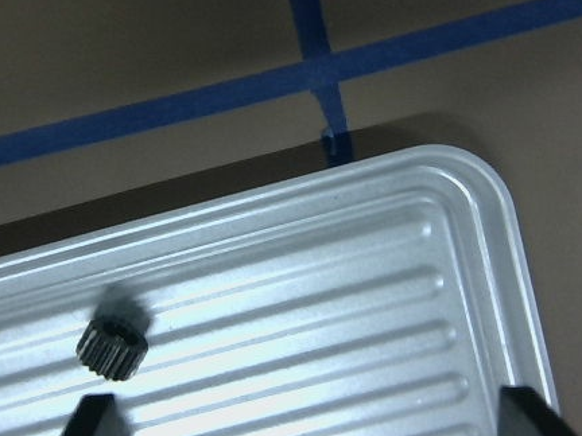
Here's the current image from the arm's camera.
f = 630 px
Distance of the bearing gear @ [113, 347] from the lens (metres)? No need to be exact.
0.21 metres.

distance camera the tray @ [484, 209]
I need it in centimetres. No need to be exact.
21 centimetres.

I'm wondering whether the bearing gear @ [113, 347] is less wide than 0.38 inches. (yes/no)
No.

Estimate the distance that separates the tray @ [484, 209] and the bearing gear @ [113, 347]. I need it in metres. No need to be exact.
0.13 metres.

